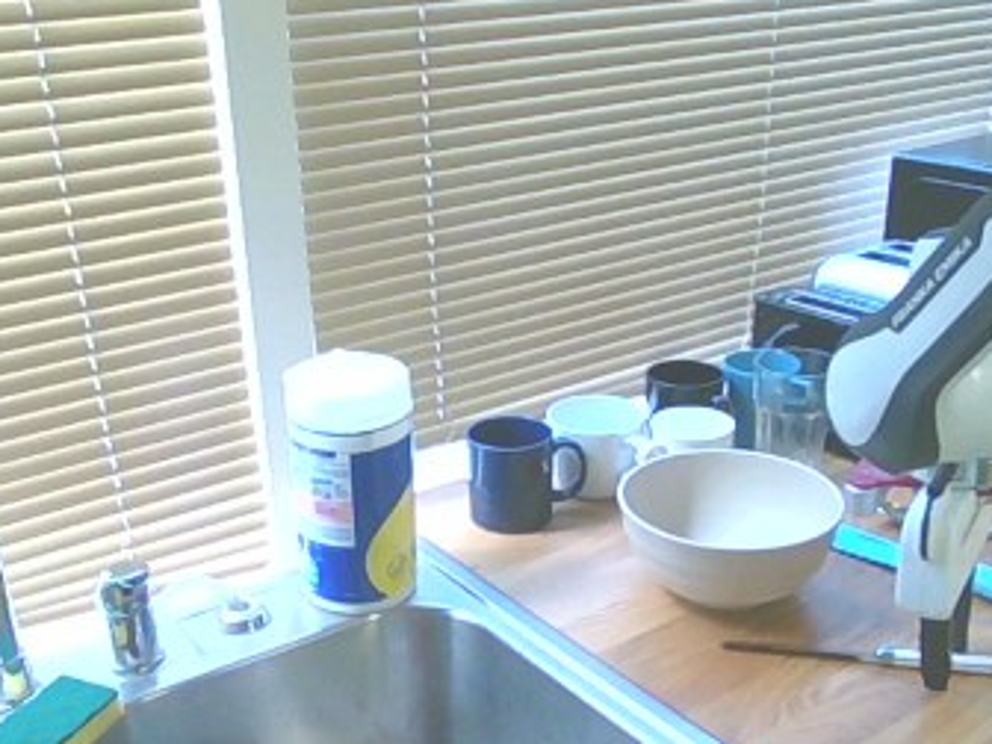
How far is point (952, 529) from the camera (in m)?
0.770
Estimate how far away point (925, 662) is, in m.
0.863
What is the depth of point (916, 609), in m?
0.792
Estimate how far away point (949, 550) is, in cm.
77.0
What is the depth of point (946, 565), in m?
0.773
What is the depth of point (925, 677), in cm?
87.0
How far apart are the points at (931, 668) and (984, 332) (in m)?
0.357
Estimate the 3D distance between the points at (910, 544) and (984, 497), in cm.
8.0
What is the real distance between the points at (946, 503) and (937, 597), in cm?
6.5
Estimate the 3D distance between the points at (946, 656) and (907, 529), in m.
0.131
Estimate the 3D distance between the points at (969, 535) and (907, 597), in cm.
7.2
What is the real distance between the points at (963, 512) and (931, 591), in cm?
5.9
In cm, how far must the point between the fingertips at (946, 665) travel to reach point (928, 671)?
4.7
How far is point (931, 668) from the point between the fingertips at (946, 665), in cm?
4.9
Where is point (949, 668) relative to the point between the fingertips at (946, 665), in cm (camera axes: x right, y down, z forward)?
-2.1, -0.7, -4.8
